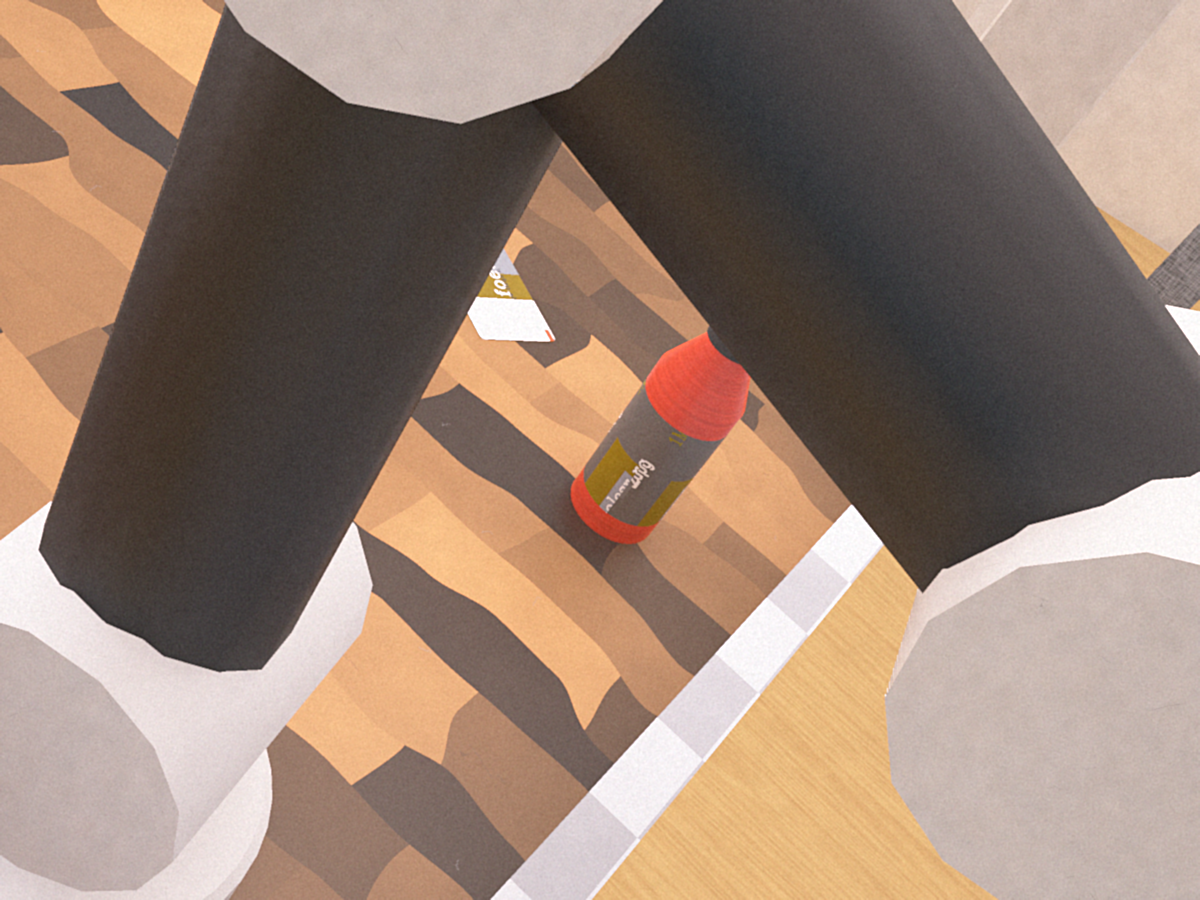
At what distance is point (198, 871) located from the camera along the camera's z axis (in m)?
0.489

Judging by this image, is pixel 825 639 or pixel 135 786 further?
pixel 825 639

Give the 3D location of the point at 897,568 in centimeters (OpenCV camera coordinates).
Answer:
(48.3, 19.2, 232.2)

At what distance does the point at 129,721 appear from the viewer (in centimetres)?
38.2

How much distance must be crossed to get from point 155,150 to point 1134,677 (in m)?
0.667

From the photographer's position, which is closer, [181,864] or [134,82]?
[181,864]

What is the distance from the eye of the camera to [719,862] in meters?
1.726

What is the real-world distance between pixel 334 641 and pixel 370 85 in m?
0.249

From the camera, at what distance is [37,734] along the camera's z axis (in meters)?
0.400

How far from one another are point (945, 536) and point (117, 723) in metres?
0.227

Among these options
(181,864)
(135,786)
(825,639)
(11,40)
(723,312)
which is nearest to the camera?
(723,312)

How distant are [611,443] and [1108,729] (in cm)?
47.1

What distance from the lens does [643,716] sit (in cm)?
68.7

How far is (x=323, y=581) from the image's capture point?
456 mm

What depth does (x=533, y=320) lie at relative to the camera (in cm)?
86.4

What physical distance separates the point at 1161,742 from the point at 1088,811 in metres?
0.024

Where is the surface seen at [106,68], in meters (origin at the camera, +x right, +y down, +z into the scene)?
(-0.287, -0.222, 0.831)

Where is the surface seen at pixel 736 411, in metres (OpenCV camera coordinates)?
(0.068, -0.019, 0.713)

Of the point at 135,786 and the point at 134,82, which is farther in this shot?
the point at 134,82

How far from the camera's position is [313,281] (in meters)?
0.313

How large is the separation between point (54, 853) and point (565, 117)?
28.3 cm

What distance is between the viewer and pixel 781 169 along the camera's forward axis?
10.41 inches

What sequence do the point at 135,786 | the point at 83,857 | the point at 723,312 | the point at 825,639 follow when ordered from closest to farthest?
the point at 723,312 < the point at 135,786 < the point at 83,857 < the point at 825,639
